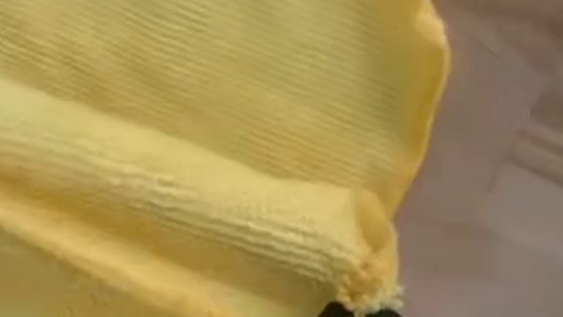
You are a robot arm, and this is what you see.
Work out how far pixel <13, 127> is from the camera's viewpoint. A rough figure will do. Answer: approximately 14 centimetres
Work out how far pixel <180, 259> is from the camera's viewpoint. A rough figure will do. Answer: approximately 14 centimetres
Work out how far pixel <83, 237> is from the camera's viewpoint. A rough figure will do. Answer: approximately 14 centimetres
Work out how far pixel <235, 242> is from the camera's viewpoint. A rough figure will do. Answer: approximately 13 centimetres
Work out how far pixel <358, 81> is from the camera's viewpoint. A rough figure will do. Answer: approximately 15 centimetres
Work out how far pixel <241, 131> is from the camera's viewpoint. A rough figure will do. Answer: approximately 15 centimetres
